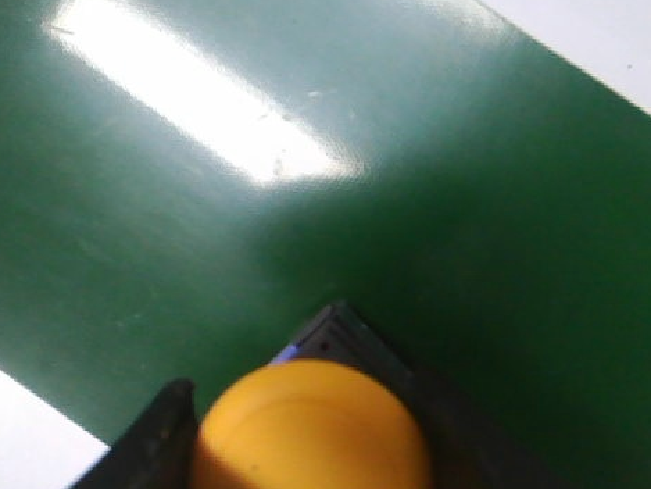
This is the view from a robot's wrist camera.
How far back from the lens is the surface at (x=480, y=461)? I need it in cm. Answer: Around 8 cm.
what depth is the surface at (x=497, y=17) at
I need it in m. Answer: Around 0.17 m.
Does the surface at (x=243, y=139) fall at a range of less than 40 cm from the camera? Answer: Yes.
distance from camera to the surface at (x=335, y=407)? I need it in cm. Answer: Around 10 cm.
